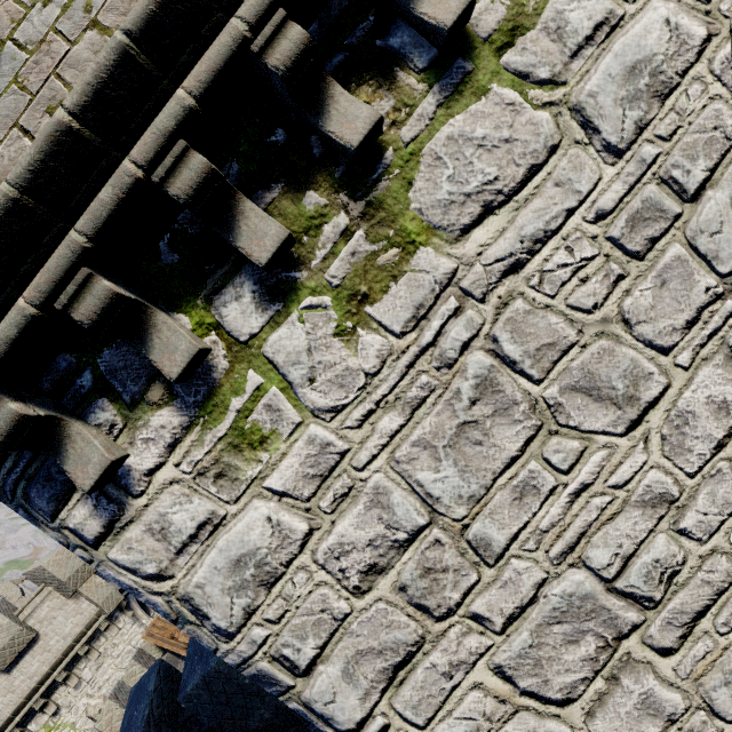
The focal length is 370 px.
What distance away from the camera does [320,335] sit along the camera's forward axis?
2.71 meters

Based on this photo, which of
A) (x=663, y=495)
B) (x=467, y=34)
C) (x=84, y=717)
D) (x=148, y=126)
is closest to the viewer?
(x=148, y=126)

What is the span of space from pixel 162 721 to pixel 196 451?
780 centimetres

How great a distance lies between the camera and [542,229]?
8.89ft

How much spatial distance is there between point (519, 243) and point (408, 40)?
1635 mm

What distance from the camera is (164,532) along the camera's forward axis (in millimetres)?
2764

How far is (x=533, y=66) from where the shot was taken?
264cm

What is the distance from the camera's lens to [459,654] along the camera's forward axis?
289 centimetres

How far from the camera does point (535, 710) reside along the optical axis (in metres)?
2.94

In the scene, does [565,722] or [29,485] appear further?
[565,722]

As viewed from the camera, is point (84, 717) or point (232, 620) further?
point (84, 717)

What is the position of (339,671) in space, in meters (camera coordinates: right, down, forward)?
(-0.21, 2.40, 2.87)

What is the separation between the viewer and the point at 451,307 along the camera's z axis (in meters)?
2.73

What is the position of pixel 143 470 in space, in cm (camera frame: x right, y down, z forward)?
(-166, 78, 273)

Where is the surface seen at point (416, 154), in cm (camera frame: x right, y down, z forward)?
(37, -153, 265)

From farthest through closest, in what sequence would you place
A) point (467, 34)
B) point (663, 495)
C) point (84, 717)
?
point (84, 717), point (663, 495), point (467, 34)

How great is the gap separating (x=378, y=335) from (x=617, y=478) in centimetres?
217

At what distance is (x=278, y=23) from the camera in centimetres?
223

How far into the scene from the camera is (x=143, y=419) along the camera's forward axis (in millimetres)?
2709

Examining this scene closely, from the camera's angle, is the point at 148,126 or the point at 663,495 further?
the point at 663,495

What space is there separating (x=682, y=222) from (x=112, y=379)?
4.38 metres

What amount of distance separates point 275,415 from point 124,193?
1.70m

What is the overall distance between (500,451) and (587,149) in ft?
7.62
